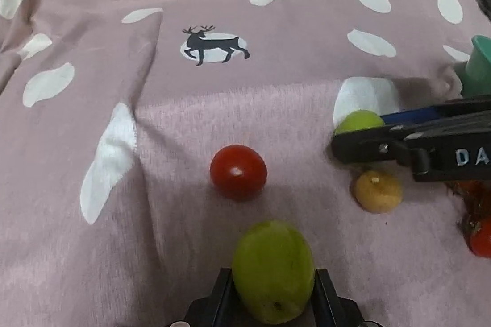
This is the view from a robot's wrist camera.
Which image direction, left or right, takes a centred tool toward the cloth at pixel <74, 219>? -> left
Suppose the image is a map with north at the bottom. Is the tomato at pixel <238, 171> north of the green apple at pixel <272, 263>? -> no
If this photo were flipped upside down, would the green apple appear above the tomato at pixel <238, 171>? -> yes
